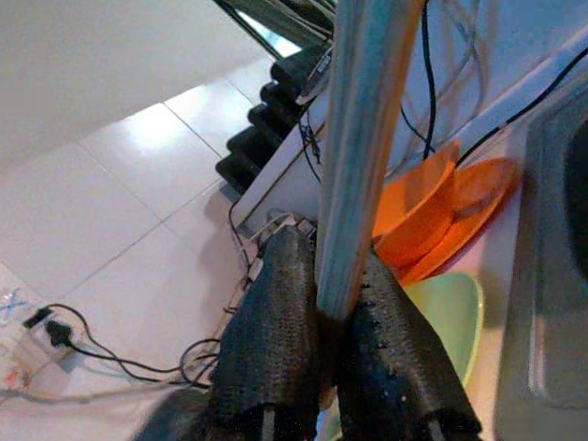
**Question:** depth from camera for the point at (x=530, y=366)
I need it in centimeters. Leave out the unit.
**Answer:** 18.7

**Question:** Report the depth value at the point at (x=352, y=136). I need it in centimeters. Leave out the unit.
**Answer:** 5.7

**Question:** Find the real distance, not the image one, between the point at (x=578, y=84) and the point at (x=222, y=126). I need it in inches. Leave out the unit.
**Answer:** 32.5

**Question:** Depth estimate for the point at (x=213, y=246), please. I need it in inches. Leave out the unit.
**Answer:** 34.1

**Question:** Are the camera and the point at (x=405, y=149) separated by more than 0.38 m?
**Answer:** Yes

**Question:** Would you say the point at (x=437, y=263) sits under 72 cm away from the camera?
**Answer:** Yes

